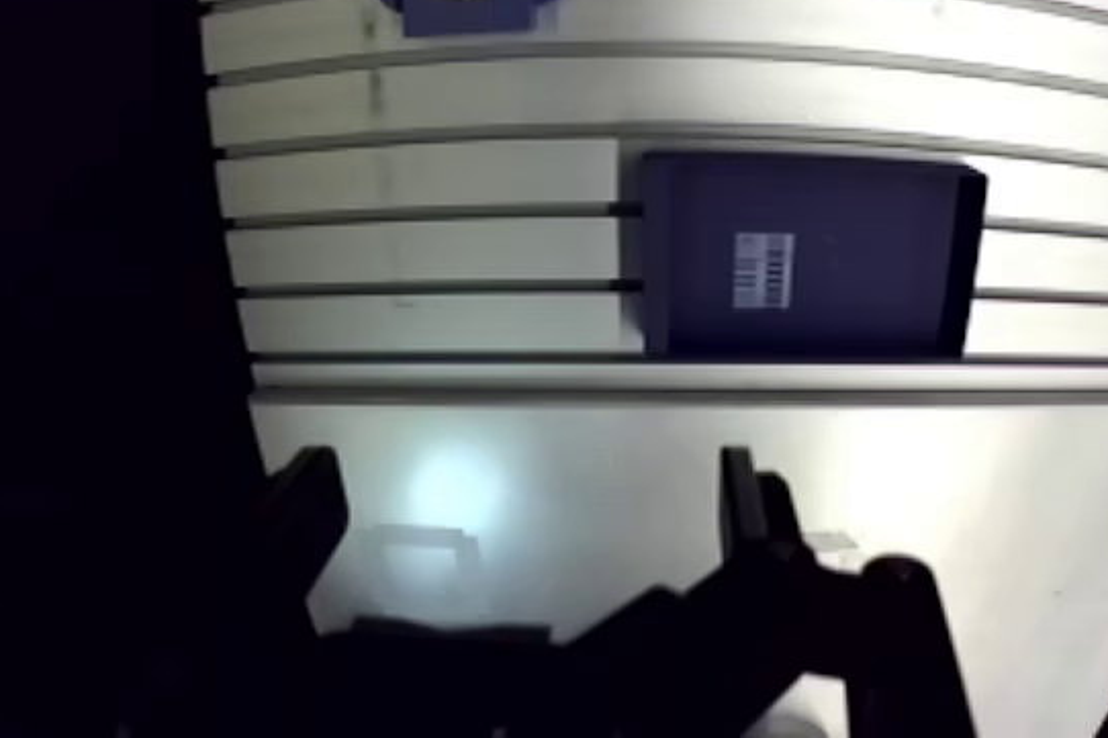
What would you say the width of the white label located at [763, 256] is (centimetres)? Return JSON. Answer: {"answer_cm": 3.6}
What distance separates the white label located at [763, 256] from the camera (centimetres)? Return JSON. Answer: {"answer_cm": 48.4}
